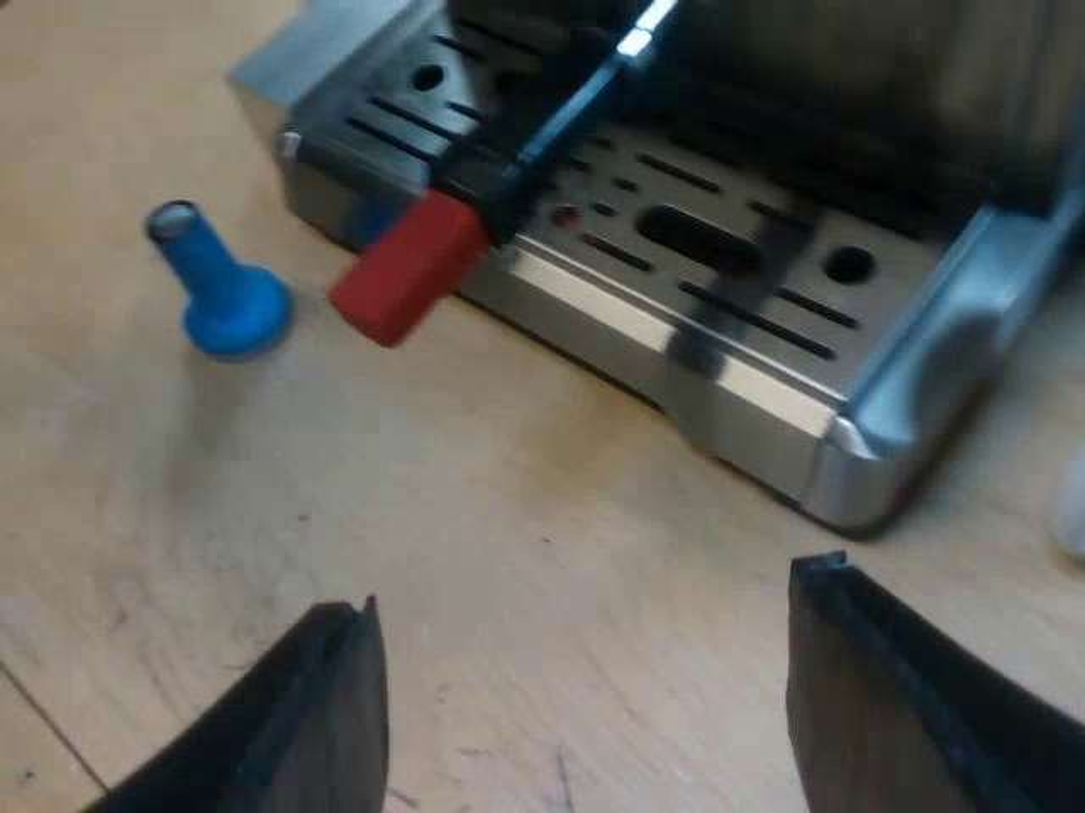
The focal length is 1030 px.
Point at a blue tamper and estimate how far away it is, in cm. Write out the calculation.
Pixel: (221, 292)
Edge pixels: (146, 233), (274, 344)
Size in pixels = sqrt((274 - 146)^2 + (344 - 233)^2) = 169 px
Actual size: about 7.4 cm
Distance from the camera = focal length * actual size / size in pixels = 1030 * 7.4 / 169 = 45.1 cm
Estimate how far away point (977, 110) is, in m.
0.373
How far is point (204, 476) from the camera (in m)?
0.454
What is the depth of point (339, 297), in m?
0.290
